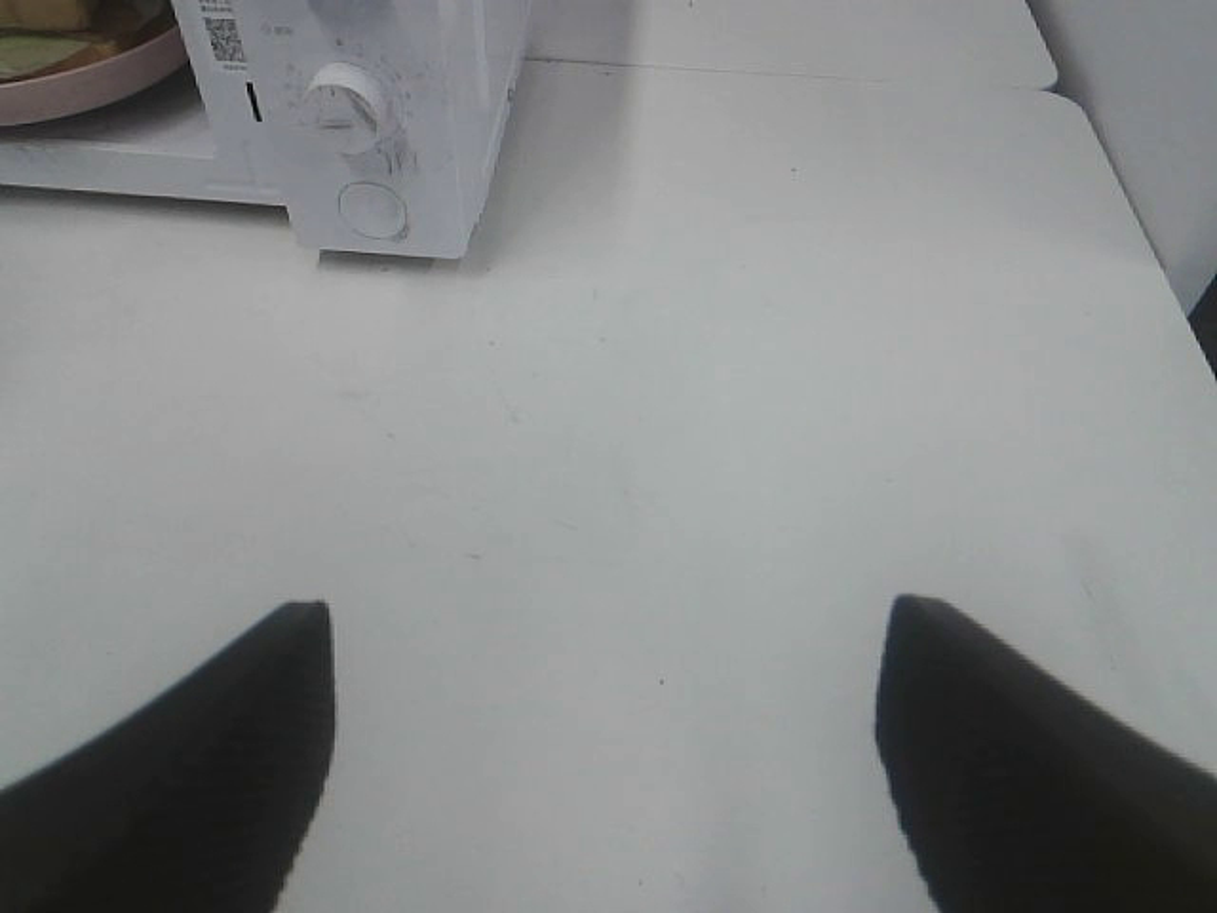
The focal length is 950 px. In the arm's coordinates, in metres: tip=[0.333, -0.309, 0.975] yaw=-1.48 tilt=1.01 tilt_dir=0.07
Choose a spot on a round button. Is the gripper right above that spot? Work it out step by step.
Round button: pixel (373, 210)
Spot straight below the gripper: below the picture
Gap right in the picture ≈ -0.107 m
Gap up in the picture ≈ 0.341 m
Picture right, in the arm's axes = (cos(yaw), sin(yaw)) = (cos(-1.48), sin(-1.48)) = (0.091, -0.996)
Picture up, in the arm's axes = (-sin(yaw), cos(yaw)) = (0.996, 0.091)
Move = gap right * picture right + gap up * picture up = -0.107 * (0.091, -0.996) + 0.341 * (0.996, 0.091) = (0.330, 0.138) m
Goal = tip + move = (0.333, -0.309) + (0.330, 0.138) = (0.663, -0.171) m
Distance to move = sqrt(0.330^2 + 0.138^2) = 0.358 m
Lined up (within 0.02 m)? 0.358 >= 0.02, so no
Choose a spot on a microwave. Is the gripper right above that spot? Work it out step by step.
Microwave: pixel (345, 113)
Spot straight below the gripper: below the picture
Gap right in the picture ≈ -0.108 m
Gap up in the picture ≈ 0.330 m
Picture right, in the arm's axes = (cos(yaw), sin(yaw)) = (cos(-1.48), sin(-1.48)) = (0.091, -0.996)
Picture up, in the arm's axes = (-sin(yaw), cos(yaw)) = (0.996, 0.091)
Move = gap right * picture right + gap up * picture up = -0.108 * (0.091, -0.996) + 0.330 * (0.996, 0.091) = (0.319, 0.138) m
Goal = tip + move = (0.333, -0.309) + (0.319, 0.138) = (0.652, -0.171) m
Distance to move = sqrt(0.319^2 + 0.138^2) = 0.348 m
Lined up (within 0.02 m)? 0.348 >= 0.02, so no
